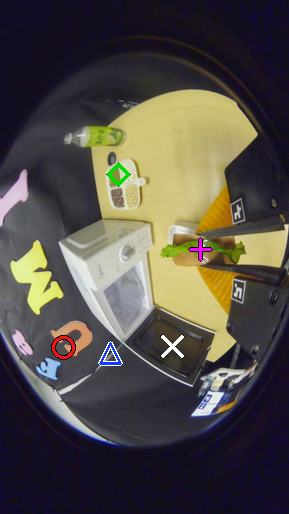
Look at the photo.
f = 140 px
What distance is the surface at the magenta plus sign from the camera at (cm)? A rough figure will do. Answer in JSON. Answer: {"estimate_cm": 12}
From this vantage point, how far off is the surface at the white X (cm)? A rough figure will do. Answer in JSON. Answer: {"estimate_cm": 40}
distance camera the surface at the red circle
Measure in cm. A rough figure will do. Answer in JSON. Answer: {"estimate_cm": 53}
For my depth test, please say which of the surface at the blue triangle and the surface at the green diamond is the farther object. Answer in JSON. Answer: {"estimate": "surface at the blue triangle"}
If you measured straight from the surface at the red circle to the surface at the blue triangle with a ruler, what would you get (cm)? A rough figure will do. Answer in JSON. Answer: {"estimate_cm": 40}
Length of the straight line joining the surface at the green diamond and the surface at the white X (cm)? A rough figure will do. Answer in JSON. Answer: {"estimate_cm": 64}
